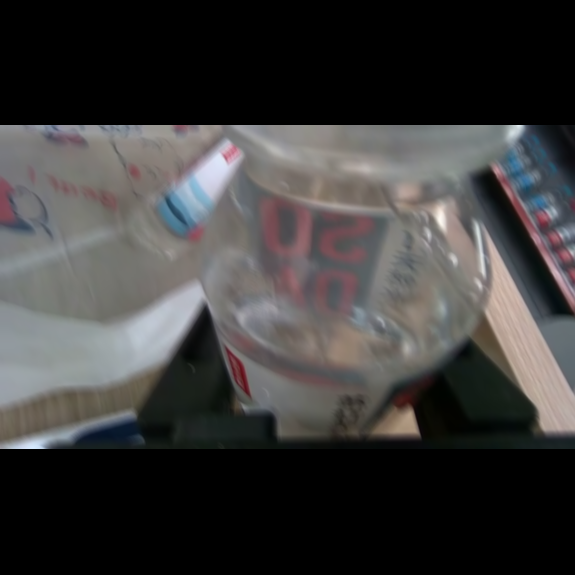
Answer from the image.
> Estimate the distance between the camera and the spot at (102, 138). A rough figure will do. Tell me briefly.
Approximately 0.26 m.
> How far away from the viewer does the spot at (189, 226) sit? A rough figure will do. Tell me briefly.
Maybe 0.25 m.
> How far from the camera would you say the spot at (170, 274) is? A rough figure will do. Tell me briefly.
Estimated at 0.29 m.
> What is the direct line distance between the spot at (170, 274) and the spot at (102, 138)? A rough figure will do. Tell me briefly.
About 0.14 m apart.
